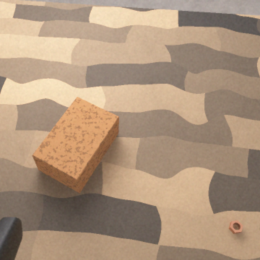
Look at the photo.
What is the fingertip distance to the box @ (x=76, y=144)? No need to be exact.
296mm

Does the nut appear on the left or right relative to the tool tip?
Right

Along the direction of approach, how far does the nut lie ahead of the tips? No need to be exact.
239mm

